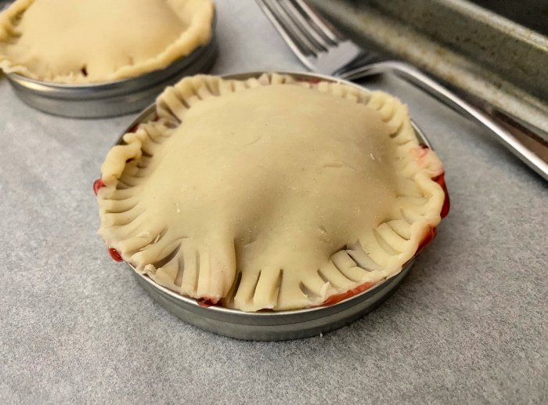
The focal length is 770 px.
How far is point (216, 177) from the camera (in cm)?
20.3
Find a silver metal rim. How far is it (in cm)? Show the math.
Pixel: (271, 318)
Endpoints: (247, 339), (353, 83)
Size in pixels = √((353 − 247)² + (339 − 83)²) = 277 px
Actual size ≈ 7.1 cm
Depth = focal length × actual size ÷ size in pixels = 770 × 7.1 ÷ 277 = 19.7 cm
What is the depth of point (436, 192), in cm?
21.0
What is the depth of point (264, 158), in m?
0.205
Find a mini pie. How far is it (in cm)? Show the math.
Pixel: (271, 191)
Endpoints: (97, 196), (442, 186)
Size in pixels = √((442 − 97)² + (196 − 186)²) = 345 px
Actual size ≈ 9.1 cm
Depth = focal length × actual size ÷ size in pixels = 770 × 9.1 ÷ 345 = 20.3 cm
